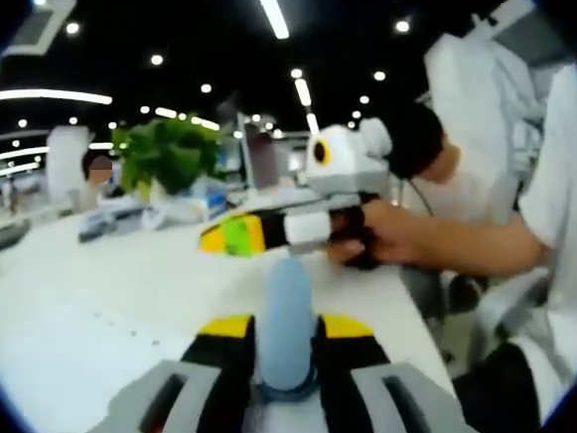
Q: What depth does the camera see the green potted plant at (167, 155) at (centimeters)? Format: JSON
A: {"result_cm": 38.9}
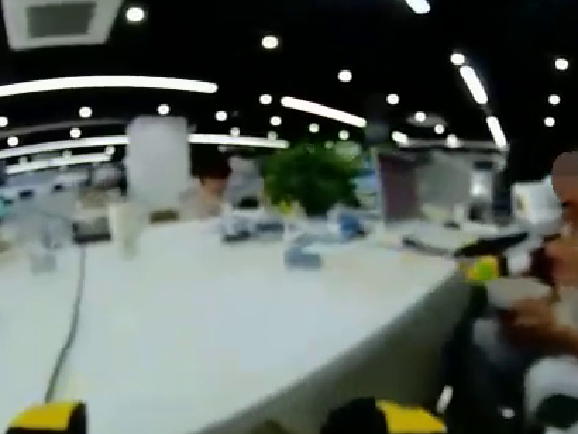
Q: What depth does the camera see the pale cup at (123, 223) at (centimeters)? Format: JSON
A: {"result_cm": 65.0}
